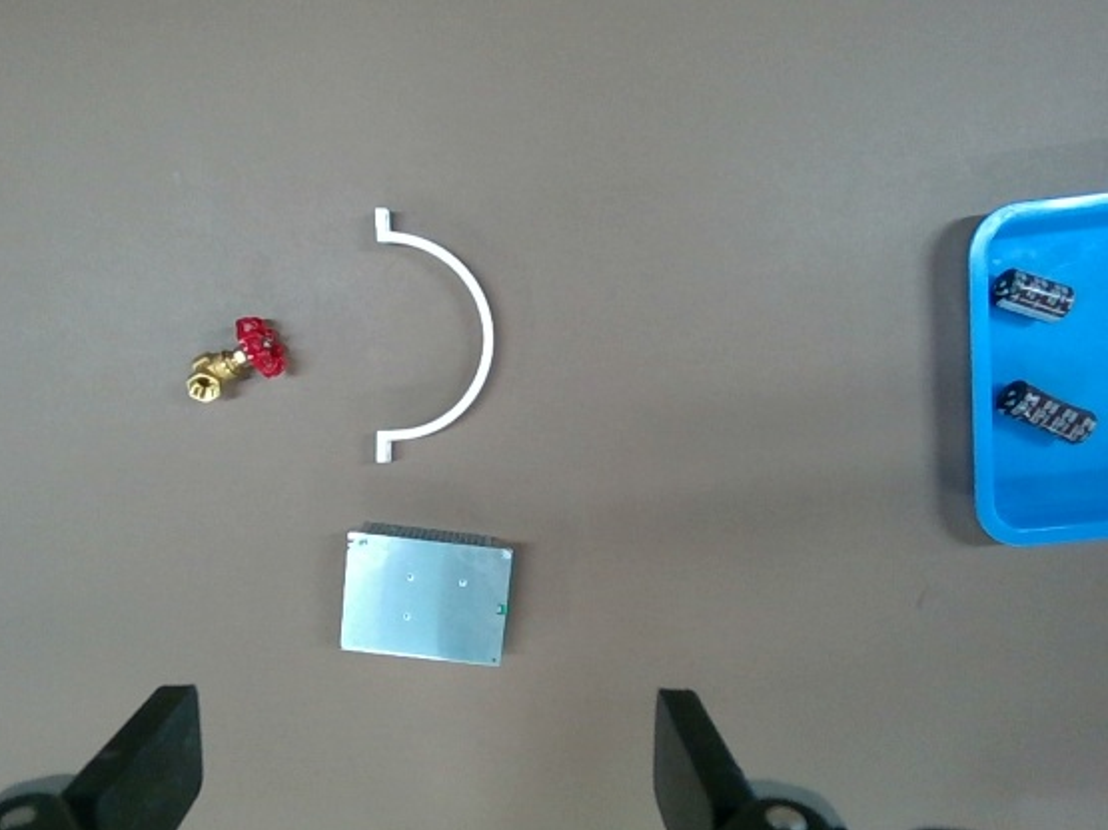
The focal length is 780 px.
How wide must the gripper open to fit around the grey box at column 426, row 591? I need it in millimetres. 129 millimetres.
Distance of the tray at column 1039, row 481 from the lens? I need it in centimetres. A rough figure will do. 62 centimetres.
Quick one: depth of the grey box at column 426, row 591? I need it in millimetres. 616 millimetres.
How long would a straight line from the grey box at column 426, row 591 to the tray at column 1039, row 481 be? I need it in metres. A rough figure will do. 0.50 metres.
